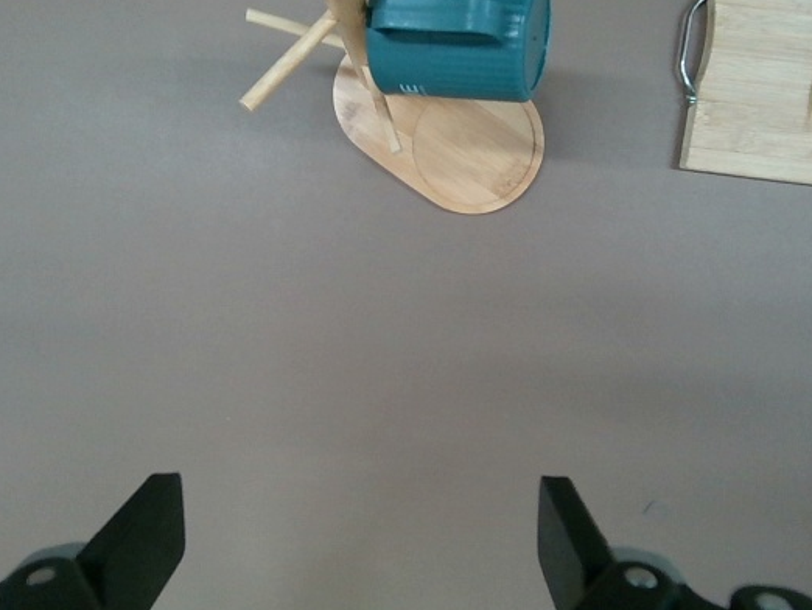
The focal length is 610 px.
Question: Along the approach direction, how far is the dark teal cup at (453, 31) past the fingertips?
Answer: 199 millimetres

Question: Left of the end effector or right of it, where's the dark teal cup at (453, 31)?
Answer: Right

